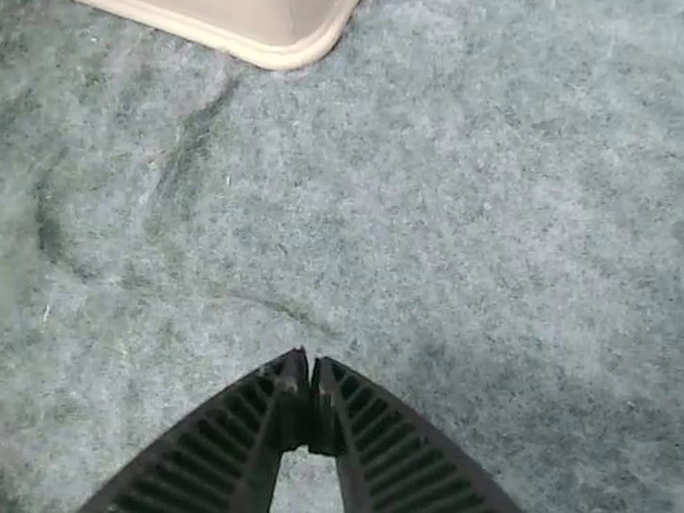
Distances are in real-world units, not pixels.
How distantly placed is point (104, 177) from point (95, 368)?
5.9cm

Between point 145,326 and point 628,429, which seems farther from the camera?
point 145,326

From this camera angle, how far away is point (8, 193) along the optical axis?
0.19 meters

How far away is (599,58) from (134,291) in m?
0.15

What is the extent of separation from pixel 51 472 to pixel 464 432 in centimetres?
10.6

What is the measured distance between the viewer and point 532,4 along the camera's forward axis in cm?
19.7

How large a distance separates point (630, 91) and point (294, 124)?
0.10 meters

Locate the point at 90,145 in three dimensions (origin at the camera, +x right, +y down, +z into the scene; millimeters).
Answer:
(-78, -34, 196)

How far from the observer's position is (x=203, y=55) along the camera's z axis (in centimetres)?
20.4

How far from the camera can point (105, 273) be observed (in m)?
0.18

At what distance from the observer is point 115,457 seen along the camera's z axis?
0.529 feet

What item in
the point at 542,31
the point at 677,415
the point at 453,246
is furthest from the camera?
the point at 542,31

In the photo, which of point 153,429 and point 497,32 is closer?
point 153,429

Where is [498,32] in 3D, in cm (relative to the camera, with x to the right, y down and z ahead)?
(4.9, -7.0, 19.5)

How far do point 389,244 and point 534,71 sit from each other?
7.1 centimetres

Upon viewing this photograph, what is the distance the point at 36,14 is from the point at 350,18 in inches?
4.29

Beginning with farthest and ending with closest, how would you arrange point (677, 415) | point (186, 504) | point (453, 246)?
point (453, 246)
point (677, 415)
point (186, 504)

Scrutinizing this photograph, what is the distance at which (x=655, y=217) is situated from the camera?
169 millimetres

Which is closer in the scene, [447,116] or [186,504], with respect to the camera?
[186,504]

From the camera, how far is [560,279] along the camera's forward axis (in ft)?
0.54

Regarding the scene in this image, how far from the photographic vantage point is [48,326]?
17.6 cm

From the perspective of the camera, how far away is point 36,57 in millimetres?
212

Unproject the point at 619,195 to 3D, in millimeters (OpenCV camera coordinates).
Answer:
(77, -17, 172)
